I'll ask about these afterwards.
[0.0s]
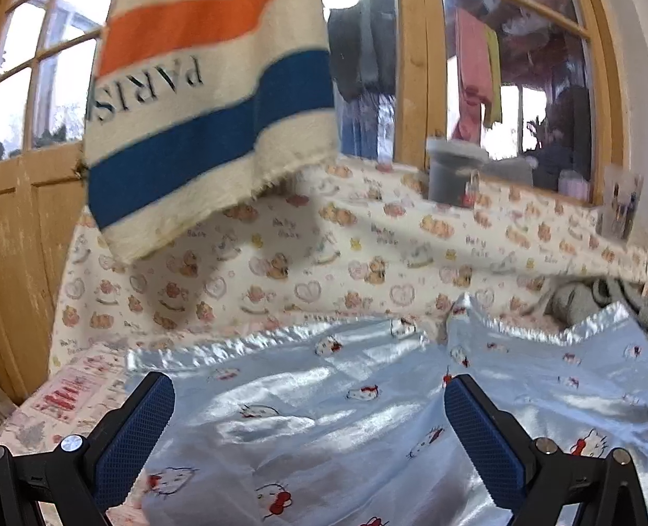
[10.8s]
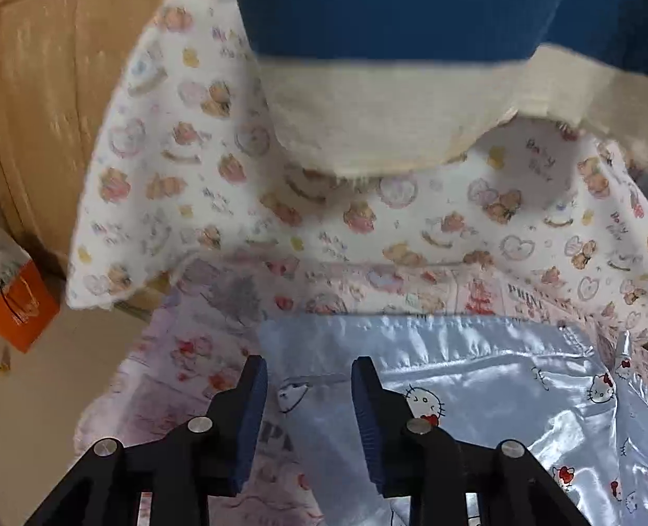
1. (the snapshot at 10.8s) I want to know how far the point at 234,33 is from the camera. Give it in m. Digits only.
0.192
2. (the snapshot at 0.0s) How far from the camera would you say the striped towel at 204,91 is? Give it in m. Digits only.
0.280
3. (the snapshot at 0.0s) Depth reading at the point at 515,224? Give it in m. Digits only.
0.414
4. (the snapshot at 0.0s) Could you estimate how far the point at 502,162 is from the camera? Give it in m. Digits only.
0.710
